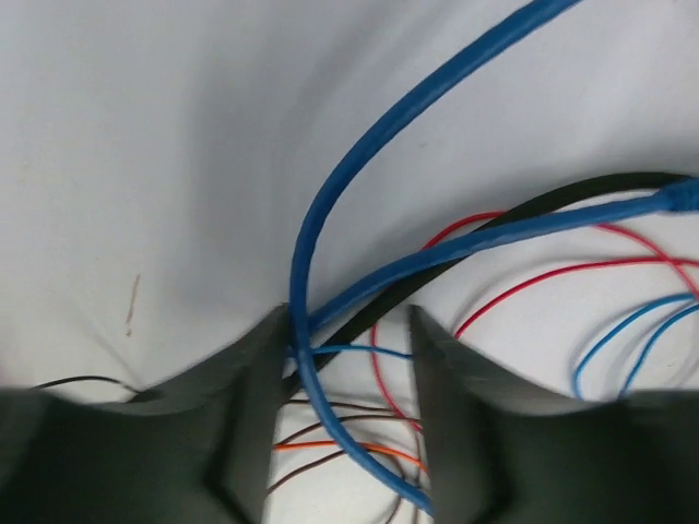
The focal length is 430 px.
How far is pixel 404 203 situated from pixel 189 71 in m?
0.07

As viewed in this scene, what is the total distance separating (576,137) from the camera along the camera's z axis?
0.13 metres

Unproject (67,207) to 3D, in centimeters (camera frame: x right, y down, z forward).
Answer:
(-9.2, -1.8, 13.5)

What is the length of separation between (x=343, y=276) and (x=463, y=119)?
6.2 centimetres

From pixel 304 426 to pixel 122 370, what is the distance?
71 millimetres

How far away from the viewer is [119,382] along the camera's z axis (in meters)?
0.16

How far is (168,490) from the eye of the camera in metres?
0.06

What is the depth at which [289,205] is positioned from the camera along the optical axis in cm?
13.6

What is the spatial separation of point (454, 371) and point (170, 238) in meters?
0.10

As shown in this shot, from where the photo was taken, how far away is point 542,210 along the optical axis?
0.438ft

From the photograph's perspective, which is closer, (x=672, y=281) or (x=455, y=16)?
(x=455, y=16)

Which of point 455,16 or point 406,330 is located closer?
point 455,16

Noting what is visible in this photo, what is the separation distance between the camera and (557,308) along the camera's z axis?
0.495 ft

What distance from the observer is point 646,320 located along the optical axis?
0.15 m

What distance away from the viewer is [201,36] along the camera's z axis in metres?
0.12

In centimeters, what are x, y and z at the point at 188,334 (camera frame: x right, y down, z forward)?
(-5.9, 2.5, 15.2)

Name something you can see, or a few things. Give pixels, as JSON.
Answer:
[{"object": "thick blue cable", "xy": [322, 209]}]

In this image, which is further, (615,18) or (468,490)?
(615,18)
